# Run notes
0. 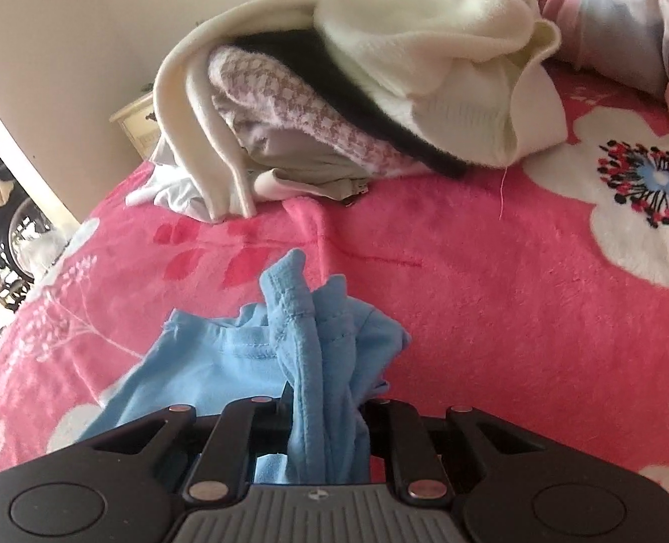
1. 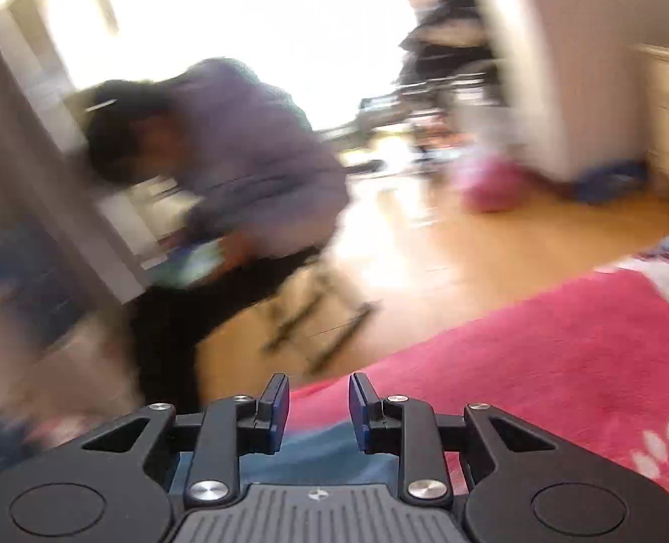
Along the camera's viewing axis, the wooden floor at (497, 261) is 108.2 centimetres out.
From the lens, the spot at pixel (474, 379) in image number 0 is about 16.8 centimetres away.
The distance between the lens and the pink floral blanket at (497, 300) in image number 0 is 19.6 centimetres.
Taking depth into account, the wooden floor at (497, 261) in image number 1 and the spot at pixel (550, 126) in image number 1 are 53.6 centimetres apart.
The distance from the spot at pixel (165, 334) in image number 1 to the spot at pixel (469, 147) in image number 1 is 126.6 centimetres.
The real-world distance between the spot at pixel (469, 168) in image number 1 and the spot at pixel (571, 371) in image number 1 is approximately 128.4 centimetres.
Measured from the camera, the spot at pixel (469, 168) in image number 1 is 133.0 centimetres away.
